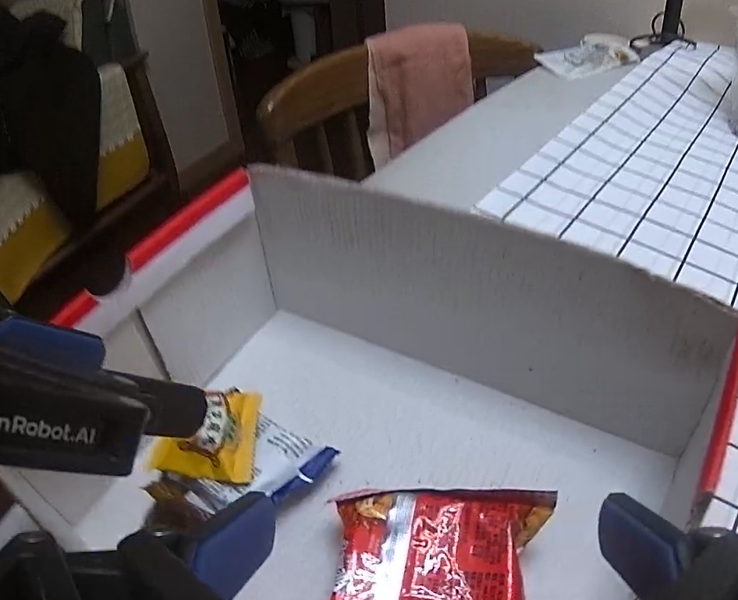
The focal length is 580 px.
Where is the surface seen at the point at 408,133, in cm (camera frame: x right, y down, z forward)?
(5.3, -24.3, 82.5)

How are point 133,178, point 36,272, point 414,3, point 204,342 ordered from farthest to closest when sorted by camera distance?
point 133,178, point 36,272, point 414,3, point 204,342

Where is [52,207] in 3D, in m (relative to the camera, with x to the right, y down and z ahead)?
(-0.970, -0.301, 1.578)

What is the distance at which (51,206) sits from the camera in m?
1.572

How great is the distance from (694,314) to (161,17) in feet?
6.620

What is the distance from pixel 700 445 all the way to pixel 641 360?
54mm

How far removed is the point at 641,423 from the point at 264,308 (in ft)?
0.802

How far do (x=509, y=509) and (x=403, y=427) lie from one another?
100mm

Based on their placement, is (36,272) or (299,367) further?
(36,272)

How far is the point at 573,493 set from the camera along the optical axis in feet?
0.874

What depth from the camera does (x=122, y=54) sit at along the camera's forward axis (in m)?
1.688

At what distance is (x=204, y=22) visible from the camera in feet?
6.246

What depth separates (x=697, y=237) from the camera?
0.419 m

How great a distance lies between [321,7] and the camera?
283.3 cm

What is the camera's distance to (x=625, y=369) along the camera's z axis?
25.8cm

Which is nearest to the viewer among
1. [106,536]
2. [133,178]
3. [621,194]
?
[106,536]

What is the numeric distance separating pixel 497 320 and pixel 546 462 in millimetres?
78

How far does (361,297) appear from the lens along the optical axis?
34.1 cm

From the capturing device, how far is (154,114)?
1773 mm

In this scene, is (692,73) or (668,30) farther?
(668,30)

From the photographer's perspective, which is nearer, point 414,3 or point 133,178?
point 414,3

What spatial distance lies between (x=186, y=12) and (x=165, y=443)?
198.2cm

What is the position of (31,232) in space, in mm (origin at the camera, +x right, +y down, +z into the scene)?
(-1020, -227, 1535)
